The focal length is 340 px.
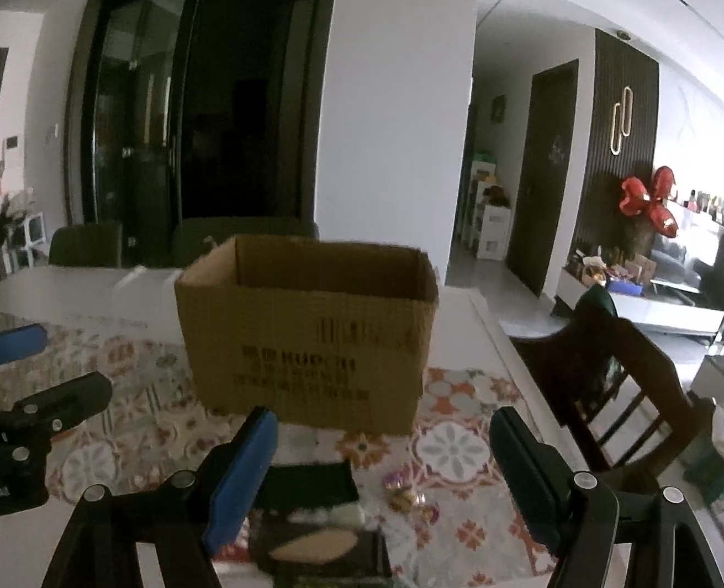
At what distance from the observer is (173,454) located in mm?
269

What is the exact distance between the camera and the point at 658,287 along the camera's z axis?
1981 mm

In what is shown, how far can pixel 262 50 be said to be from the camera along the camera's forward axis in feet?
4.174

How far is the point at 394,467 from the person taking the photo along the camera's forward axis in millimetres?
283

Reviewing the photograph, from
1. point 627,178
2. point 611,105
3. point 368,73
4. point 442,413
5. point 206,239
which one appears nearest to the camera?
point 442,413

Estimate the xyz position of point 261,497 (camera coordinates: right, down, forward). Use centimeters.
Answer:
(-8.3, 16.0, 22.9)

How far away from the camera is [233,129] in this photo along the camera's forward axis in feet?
4.656

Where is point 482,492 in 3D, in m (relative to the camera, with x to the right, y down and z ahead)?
(0.107, 0.177, 0.254)

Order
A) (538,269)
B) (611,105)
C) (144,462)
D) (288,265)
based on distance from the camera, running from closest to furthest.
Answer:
(144,462), (288,265), (611,105), (538,269)

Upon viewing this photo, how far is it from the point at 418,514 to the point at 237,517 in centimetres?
22.1

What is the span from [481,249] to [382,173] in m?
2.436

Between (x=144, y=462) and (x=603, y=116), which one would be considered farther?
(x=603, y=116)

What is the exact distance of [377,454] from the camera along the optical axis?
0.298m

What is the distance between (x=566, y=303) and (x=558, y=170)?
115.9cm

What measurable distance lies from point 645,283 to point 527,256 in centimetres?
121.8

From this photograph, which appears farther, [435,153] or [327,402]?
[435,153]

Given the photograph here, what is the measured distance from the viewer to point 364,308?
260 millimetres

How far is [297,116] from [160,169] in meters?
0.766

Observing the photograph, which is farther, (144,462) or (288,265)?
(288,265)

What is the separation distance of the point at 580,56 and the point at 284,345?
9.752ft

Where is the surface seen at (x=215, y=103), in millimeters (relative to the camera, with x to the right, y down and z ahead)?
(-720, -927, 1354)

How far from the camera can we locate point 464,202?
3.765 meters

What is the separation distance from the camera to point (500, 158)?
140.30 inches
